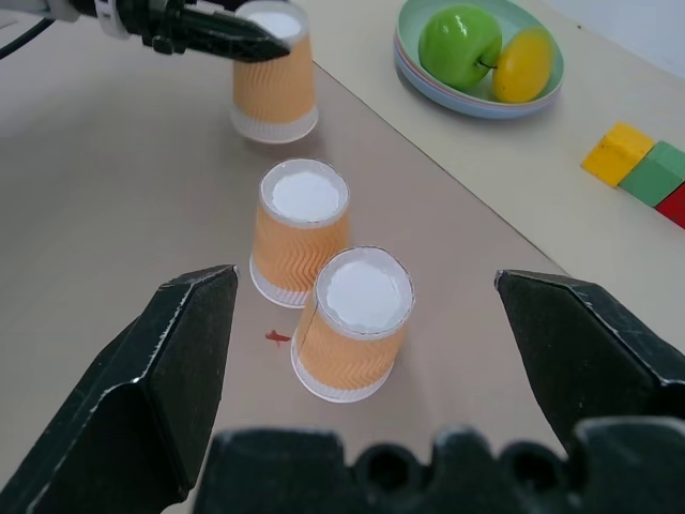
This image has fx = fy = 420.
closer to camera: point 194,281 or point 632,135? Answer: Point 194,281
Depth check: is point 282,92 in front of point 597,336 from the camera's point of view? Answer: No
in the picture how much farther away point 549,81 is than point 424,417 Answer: About 17.9 cm
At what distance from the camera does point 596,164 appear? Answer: About 41.6 cm
